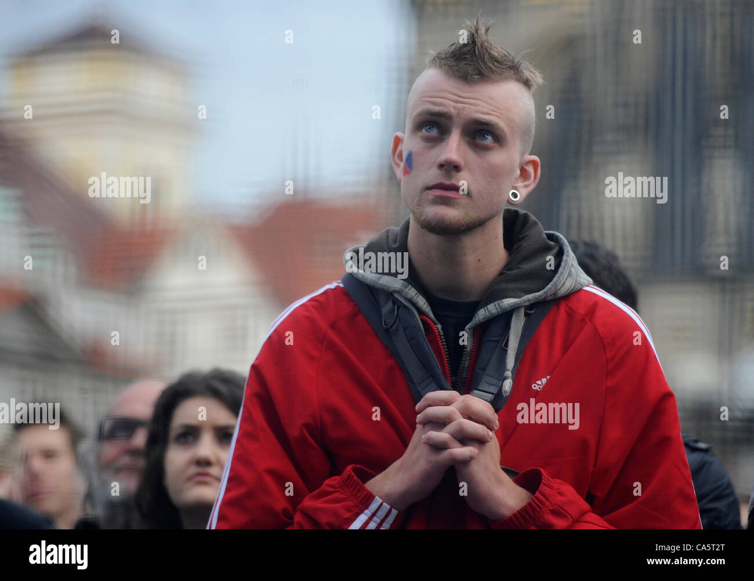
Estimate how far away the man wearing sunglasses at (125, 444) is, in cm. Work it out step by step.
Edges: (136, 380), (107, 529)
Actual span ≈ 40.0 cm
Span in pixels = √((136 − 107)² + (529 − 380)²) = 152 px
Focal length ≈ 920 px
Distance = focal length × actual span ÷ span in pixels = 920 × 40.0 ÷ 152 = 242.1 cm
